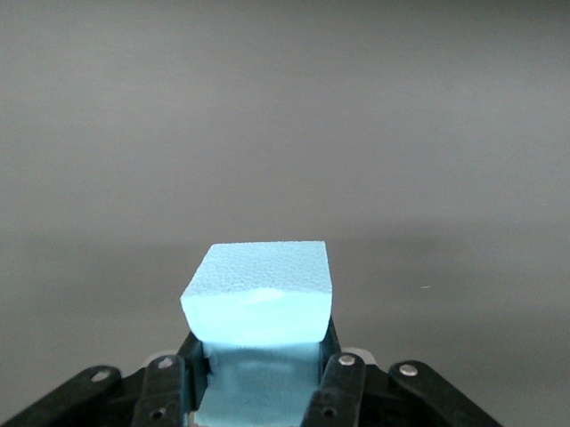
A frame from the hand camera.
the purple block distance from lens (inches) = Not visible.
real distance pixel <129, 277> to pixel <210, 261> (inches) = 13
blue block pixel = <259, 298>
